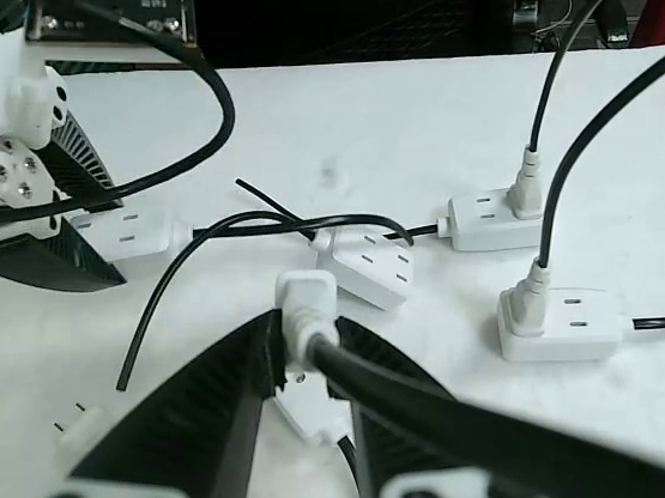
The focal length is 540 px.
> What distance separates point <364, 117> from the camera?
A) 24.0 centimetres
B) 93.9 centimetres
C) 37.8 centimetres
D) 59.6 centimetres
C
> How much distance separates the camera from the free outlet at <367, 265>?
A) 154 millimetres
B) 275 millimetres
B
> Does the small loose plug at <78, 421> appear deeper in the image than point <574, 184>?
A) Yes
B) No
B
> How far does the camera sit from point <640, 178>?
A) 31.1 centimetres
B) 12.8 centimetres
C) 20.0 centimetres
A
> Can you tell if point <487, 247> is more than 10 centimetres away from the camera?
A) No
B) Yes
B
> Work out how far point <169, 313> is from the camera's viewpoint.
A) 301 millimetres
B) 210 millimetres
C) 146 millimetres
A
